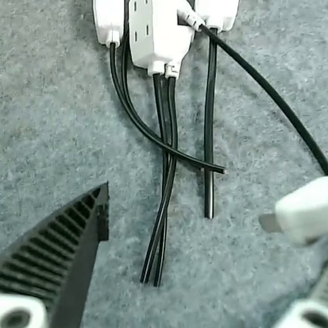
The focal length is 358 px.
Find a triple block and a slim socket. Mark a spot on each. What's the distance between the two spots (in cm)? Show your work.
Triple block: pixel (156, 24), depth ≈ 22.2 cm
Slim socket: pixel (108, 0), depth ≈ 23.8 cm
Difference across the image ≈ 3.7 cm
Depth difference = 23.8 − 22.2 = 1.6 cm
Distance = √(difference across the image² + depth difference²) = √(3.7² + 1.6²) = 4.0 cm
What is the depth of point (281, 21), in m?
0.255
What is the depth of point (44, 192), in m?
0.218
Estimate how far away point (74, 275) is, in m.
0.094
